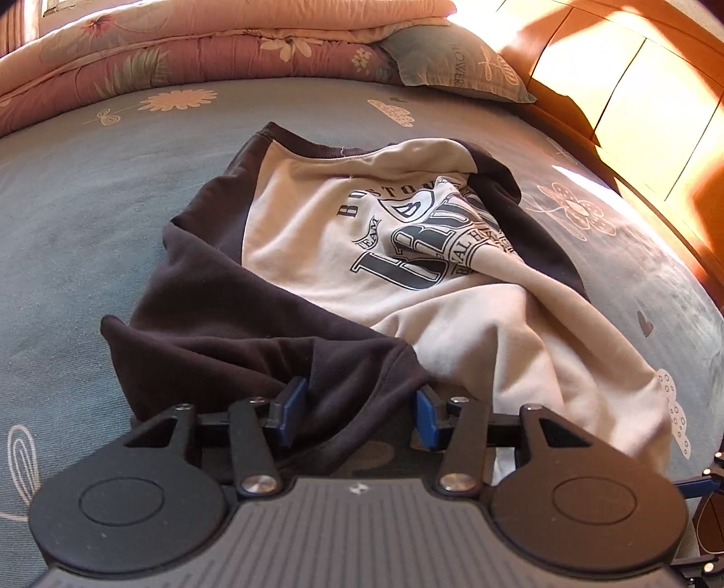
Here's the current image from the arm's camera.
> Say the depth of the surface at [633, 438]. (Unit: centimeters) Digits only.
13.3
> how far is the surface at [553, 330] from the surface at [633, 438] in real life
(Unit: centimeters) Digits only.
8.7
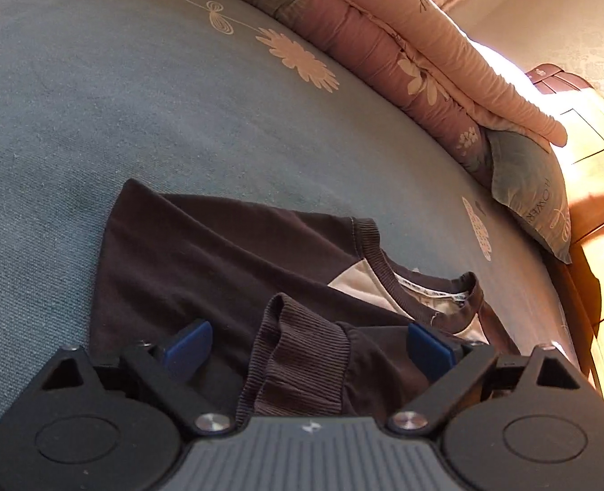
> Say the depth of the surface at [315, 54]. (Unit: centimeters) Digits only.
51.1
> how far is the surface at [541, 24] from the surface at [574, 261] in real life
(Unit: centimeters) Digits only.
156.4
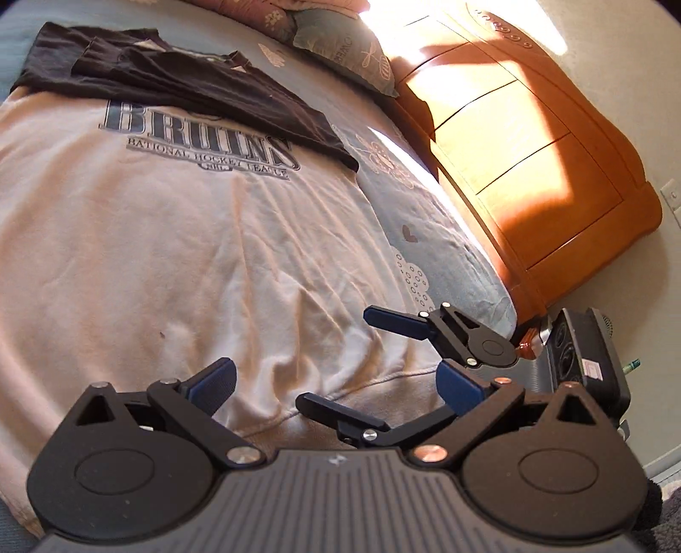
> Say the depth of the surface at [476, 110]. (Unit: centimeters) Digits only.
83.1
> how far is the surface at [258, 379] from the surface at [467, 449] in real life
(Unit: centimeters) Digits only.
14.2
